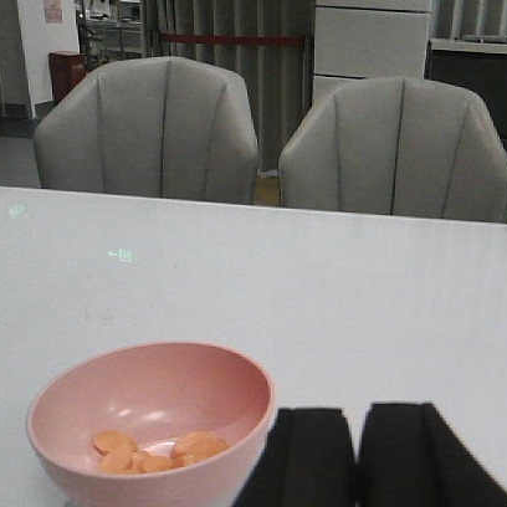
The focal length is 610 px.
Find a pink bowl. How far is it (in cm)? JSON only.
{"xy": [155, 392], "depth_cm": 40.3}
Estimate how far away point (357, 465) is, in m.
0.103
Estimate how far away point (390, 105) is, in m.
1.320
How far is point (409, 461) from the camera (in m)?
0.098
